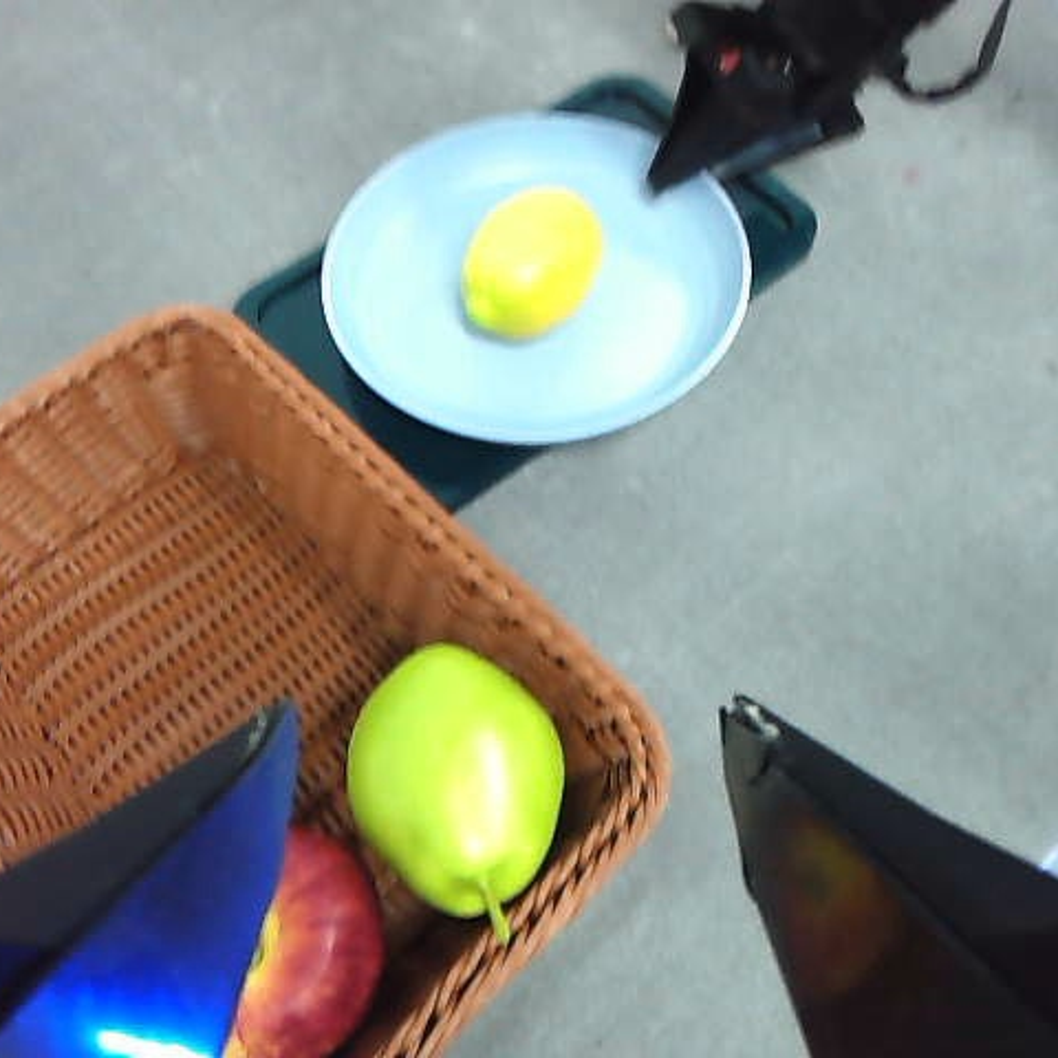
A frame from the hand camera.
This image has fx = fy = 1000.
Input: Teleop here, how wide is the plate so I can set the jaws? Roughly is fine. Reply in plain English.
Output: I'd put it at 0.20m.
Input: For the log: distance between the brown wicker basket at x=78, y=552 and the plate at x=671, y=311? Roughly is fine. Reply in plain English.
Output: Looks like 0.29m.
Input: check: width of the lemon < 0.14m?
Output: yes
